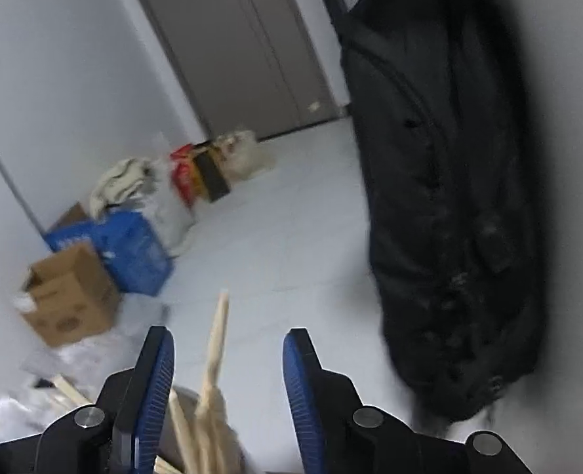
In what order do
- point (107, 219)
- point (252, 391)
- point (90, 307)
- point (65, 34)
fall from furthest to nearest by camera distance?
point (65, 34) → point (107, 219) → point (90, 307) → point (252, 391)

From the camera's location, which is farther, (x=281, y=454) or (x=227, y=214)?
(x=227, y=214)

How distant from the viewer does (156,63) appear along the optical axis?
85.00 inches

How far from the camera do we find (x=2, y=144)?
1.08 m

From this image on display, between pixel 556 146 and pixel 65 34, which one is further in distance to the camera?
pixel 65 34

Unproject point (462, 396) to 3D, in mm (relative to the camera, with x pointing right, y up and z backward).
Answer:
(161, -143, -326)

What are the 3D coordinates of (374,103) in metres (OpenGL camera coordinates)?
(0.056, 0.086, -0.252)

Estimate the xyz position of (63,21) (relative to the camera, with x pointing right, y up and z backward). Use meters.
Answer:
(-1.008, 1.005, -1.444)

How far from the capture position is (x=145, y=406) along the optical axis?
82 millimetres

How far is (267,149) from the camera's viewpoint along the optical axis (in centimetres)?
224.3

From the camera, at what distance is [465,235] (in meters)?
0.26

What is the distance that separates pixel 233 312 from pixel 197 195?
2.967 feet

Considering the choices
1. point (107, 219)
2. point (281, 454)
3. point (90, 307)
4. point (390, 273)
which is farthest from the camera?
point (107, 219)

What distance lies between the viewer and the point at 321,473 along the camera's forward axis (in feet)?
0.23

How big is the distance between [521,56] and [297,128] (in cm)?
221.1

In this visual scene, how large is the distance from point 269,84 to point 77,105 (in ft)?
3.75

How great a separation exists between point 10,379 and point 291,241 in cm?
102.4

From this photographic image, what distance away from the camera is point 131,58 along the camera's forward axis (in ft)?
6.39

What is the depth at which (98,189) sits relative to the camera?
1.36m

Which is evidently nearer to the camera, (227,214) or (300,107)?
(227,214)

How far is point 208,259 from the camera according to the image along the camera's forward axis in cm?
146.7

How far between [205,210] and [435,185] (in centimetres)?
165.7

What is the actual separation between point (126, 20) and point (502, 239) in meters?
2.36
